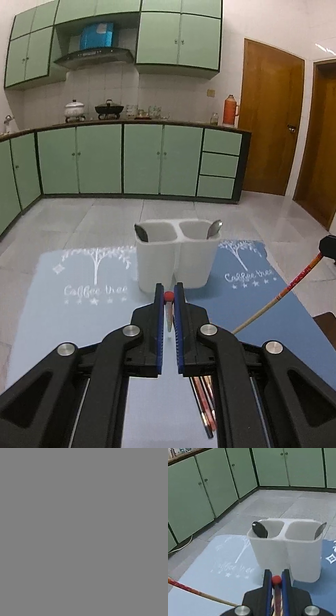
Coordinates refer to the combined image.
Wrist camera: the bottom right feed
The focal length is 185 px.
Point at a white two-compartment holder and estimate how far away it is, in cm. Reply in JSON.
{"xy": [289, 553], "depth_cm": 37.0}
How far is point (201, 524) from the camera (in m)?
1.734
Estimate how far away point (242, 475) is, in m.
2.170
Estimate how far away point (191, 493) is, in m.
1.574
